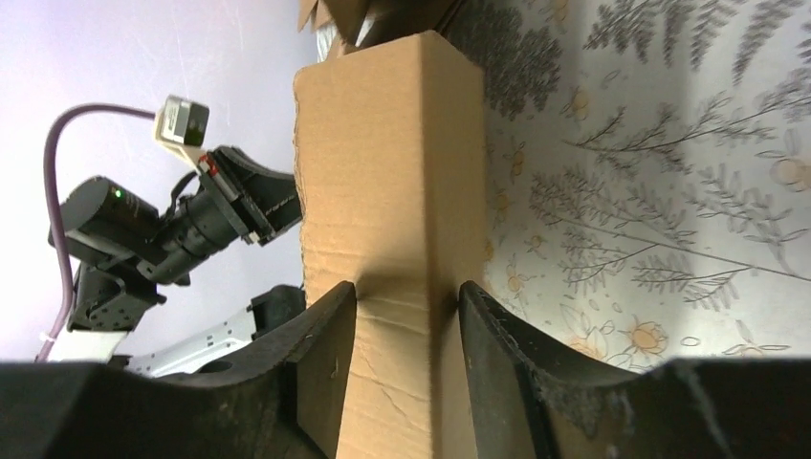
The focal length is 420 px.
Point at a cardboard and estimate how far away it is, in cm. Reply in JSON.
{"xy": [389, 100], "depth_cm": 13.3}
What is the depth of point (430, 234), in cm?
13.0
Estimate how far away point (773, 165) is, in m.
0.157
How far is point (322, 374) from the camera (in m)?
0.091
